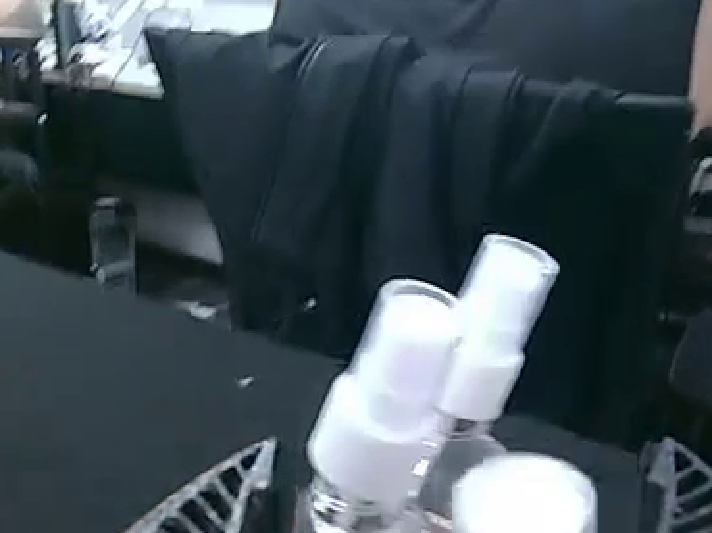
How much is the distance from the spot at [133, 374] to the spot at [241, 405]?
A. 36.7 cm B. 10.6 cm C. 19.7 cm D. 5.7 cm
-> D
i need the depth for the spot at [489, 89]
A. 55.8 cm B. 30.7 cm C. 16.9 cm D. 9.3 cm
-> A
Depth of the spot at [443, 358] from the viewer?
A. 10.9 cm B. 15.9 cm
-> B
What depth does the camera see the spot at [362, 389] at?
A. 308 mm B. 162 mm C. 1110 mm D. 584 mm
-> B
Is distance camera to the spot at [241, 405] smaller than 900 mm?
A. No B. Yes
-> B
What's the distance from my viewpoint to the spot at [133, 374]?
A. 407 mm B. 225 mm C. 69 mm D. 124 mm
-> A
